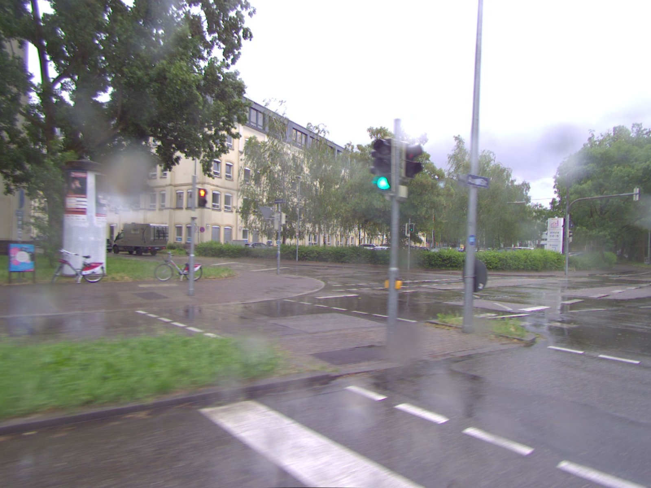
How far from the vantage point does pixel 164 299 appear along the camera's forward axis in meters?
10.6

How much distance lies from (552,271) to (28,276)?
96.7 ft

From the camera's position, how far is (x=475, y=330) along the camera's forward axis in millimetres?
7351

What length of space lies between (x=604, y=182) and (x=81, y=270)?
1775 inches

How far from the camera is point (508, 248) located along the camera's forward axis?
29667 millimetres

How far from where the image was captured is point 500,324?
751 centimetres

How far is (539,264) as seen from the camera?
3143cm

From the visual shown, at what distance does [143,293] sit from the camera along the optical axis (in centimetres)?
1140

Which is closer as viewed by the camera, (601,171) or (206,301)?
(206,301)

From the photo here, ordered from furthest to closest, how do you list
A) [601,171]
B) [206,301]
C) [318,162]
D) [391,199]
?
[601,171]
[318,162]
[206,301]
[391,199]

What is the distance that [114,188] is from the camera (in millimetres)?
24507

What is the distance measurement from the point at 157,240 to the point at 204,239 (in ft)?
15.3

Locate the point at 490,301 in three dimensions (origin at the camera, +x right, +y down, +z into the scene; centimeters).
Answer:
(473, 158, 1162)

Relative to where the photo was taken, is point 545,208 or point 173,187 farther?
point 173,187

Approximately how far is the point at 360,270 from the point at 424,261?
17.5 ft

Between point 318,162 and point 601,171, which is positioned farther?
point 601,171

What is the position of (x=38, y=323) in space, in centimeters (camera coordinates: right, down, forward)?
(-1209, 321, 1657)

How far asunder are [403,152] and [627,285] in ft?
54.8

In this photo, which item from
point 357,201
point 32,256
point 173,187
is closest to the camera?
point 32,256

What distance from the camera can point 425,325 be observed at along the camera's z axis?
7.77m

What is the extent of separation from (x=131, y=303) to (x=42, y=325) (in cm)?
979

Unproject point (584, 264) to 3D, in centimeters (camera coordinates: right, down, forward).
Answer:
(2442, 183, 3846)

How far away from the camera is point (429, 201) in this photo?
29.4 meters
